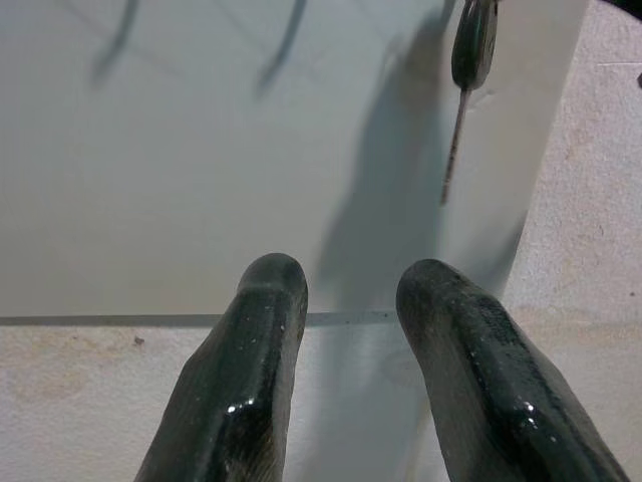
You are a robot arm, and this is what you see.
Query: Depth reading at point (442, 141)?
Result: 17.9 cm
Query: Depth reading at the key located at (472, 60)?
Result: 15.6 cm
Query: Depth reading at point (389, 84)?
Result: 16.6 cm
